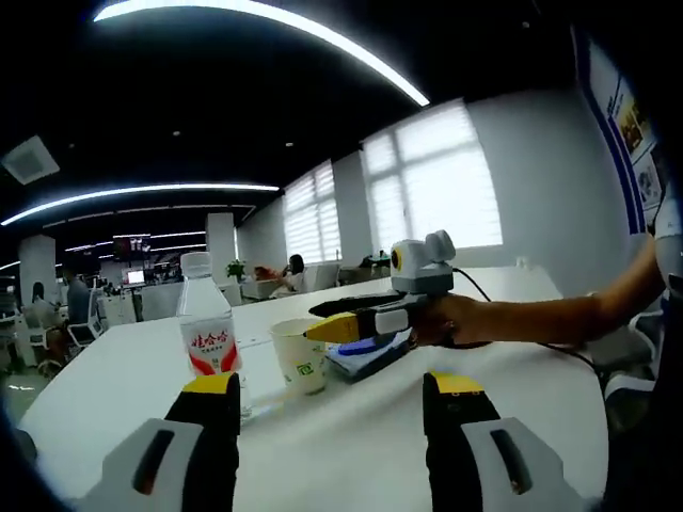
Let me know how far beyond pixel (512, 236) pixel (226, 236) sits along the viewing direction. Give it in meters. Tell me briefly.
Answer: Around 3.39 m deeper.
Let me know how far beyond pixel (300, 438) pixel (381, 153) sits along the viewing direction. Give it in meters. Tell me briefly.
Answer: Around 2.79 m deeper.
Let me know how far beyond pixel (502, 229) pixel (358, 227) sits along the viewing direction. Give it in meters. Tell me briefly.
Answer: Around 1.54 m deeper.
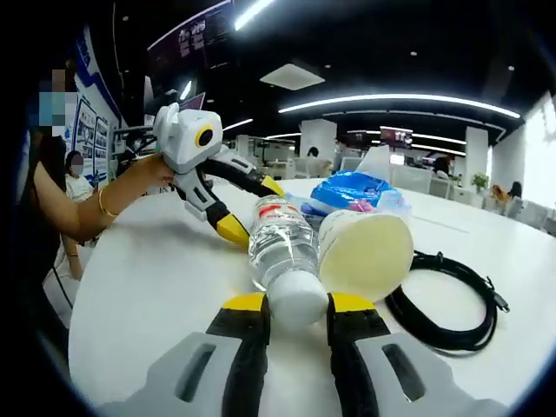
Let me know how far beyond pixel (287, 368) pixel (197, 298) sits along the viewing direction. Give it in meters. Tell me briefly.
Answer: Around 0.05 m deeper.
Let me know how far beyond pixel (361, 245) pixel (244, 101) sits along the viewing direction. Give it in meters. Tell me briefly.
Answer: Around 4.10 m deeper.
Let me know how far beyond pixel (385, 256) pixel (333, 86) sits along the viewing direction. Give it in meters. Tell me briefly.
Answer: Around 3.25 m deeper.
